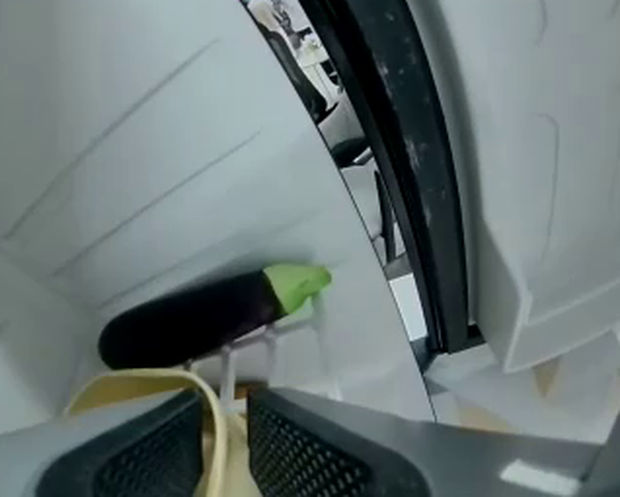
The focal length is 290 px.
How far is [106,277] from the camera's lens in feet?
0.526

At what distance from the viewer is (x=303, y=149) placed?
0.134 metres

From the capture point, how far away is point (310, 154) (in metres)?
0.137

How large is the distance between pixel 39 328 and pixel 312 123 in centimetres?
21.8

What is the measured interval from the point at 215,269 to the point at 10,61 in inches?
6.10

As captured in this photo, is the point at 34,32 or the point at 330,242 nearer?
the point at 34,32

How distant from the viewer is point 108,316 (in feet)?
0.597

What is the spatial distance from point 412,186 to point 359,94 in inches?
2.14

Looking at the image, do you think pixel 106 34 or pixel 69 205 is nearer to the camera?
pixel 106 34

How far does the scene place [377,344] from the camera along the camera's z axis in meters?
0.251

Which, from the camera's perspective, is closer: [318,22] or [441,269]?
[318,22]

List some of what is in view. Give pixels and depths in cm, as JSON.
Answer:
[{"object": "dark eggplant", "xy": [195, 320], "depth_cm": 15.6}]

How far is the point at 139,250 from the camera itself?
153mm

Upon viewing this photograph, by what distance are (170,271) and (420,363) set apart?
0.905 feet

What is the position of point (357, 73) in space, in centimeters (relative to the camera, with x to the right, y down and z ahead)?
(2.2, -7.1, 11.3)

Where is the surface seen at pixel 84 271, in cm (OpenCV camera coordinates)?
(-14.5, 1.6, 15.4)

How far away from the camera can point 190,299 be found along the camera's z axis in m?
0.160

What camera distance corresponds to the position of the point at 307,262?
0.181 m
